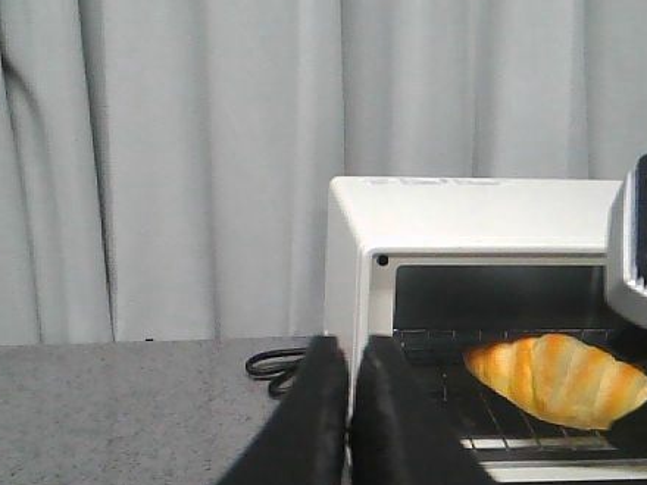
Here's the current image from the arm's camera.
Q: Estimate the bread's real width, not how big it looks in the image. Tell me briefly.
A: Somewhere near 0.061 meters.
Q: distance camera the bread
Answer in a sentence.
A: That's 0.507 meters.
